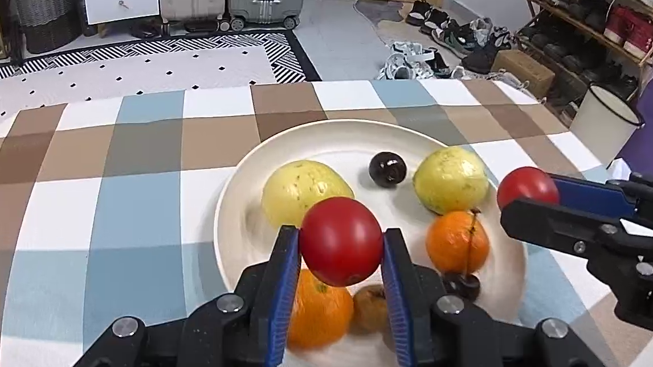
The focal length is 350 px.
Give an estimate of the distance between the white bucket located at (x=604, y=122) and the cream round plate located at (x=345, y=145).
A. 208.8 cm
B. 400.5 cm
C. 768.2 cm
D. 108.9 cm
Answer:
D
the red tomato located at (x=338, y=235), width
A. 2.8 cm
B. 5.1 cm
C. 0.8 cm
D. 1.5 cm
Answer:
A
